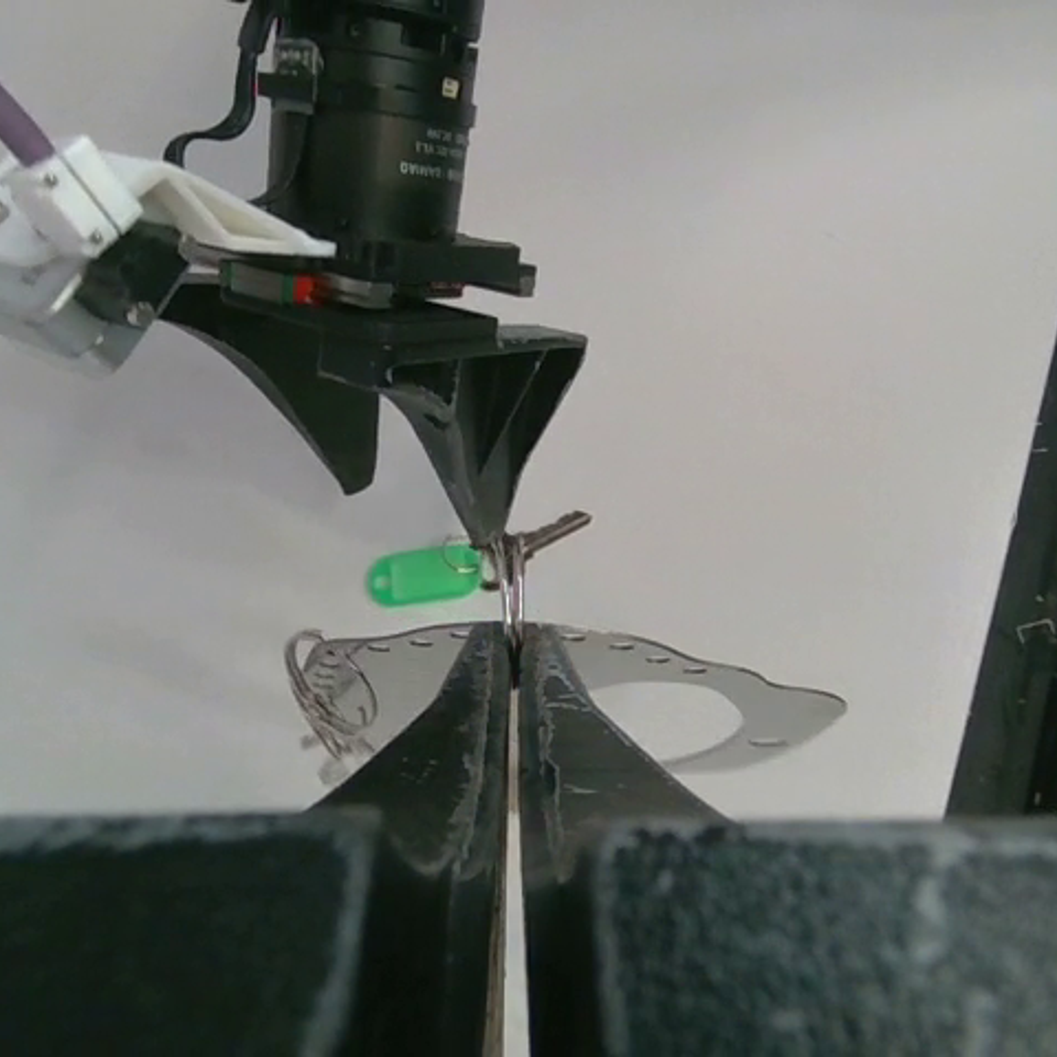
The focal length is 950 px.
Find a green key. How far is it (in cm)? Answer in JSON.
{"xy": [434, 573], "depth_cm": 38.8}
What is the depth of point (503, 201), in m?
0.451
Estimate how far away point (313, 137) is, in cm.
25.3
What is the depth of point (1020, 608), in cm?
35.8
